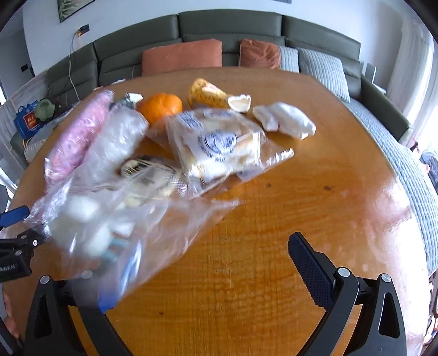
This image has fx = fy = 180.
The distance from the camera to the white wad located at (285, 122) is 20cm.
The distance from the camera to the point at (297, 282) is 11cm.
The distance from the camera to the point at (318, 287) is 6cm.
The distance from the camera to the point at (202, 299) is 10cm.
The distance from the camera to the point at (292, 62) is 89cm.
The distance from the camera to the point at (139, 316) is 9cm.
